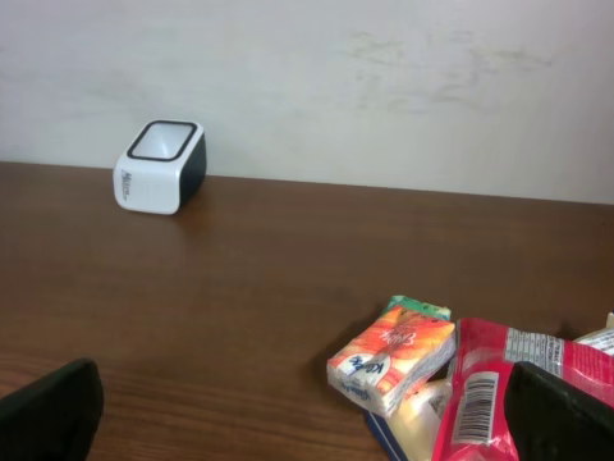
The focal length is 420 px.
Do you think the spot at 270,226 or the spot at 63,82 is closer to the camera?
spot at 270,226
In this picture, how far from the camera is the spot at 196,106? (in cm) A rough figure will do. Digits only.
60
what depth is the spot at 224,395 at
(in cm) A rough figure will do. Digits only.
29
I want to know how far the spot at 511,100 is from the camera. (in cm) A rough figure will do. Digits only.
55
